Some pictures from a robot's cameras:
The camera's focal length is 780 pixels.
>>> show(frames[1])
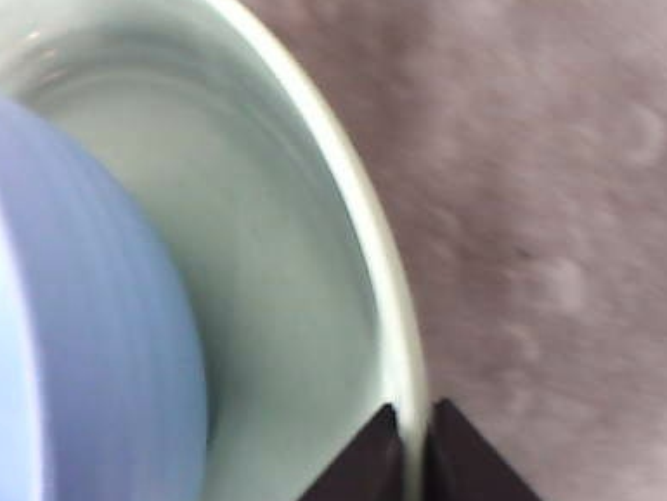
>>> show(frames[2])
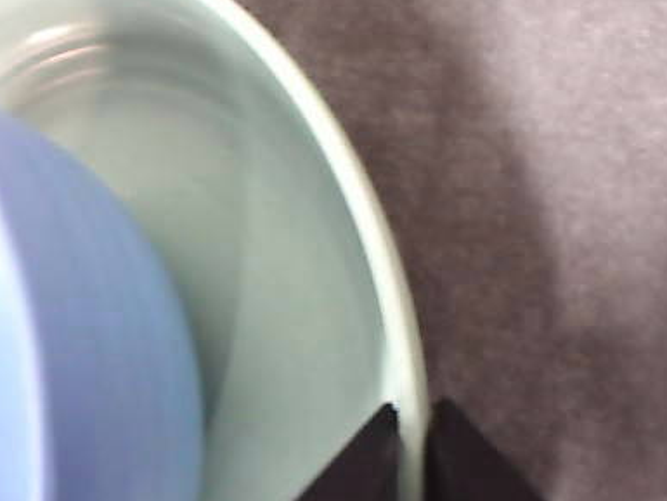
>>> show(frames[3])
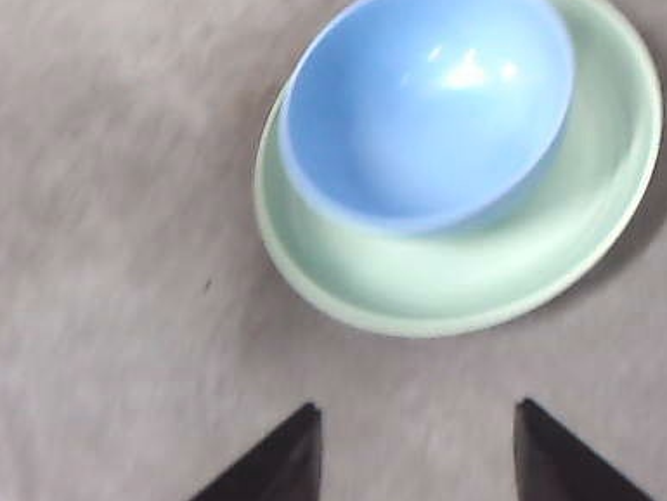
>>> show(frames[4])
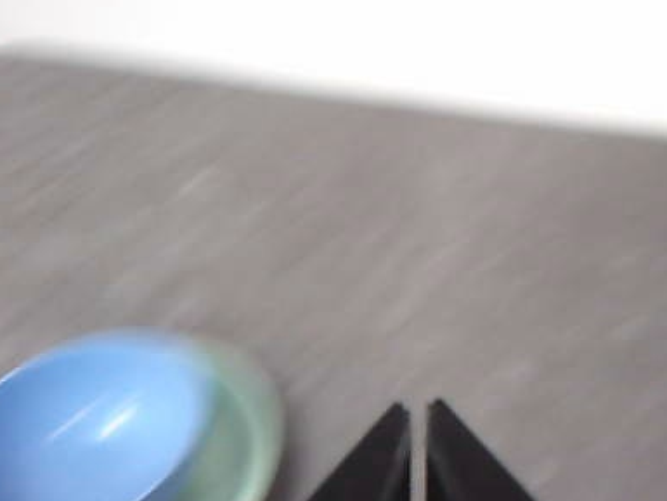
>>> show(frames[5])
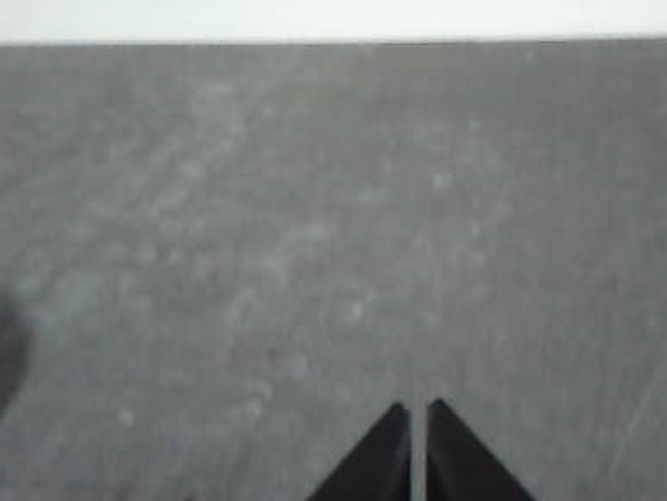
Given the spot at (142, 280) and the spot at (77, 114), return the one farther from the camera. the spot at (77, 114)
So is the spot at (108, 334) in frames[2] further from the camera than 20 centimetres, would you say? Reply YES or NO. NO
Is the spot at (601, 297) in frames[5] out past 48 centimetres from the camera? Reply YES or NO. NO
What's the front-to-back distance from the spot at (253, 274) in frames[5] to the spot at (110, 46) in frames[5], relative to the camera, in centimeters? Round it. about 35 centimetres
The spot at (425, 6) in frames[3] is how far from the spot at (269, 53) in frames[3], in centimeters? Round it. about 13 centimetres
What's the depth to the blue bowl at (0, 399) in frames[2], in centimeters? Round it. about 21 centimetres
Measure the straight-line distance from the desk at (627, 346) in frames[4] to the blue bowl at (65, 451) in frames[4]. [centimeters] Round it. about 36 centimetres
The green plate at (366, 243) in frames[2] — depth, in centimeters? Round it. about 15 centimetres
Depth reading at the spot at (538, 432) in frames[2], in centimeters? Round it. about 13 centimetres
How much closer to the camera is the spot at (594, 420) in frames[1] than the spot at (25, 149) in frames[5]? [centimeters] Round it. 37 centimetres
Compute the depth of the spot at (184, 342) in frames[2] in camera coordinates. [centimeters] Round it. about 17 centimetres
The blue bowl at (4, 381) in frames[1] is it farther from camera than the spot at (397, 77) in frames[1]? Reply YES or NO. NO
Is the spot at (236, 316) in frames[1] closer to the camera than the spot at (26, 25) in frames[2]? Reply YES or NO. YES
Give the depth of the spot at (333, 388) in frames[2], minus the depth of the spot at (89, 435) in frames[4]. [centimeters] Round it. -31 centimetres
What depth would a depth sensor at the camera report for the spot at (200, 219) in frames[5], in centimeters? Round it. about 45 centimetres
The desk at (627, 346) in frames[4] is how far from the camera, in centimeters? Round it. about 51 centimetres
